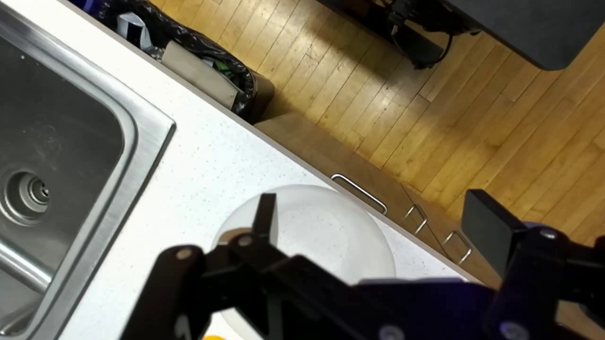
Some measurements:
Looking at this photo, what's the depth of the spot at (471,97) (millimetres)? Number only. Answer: 1231
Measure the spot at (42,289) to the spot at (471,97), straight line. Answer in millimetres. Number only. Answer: 1315
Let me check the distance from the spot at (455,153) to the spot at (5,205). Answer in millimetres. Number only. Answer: 1292
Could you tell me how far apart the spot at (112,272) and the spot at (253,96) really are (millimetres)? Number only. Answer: 459
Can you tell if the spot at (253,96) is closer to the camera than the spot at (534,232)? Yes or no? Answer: no
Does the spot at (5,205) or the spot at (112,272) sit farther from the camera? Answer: spot at (5,205)
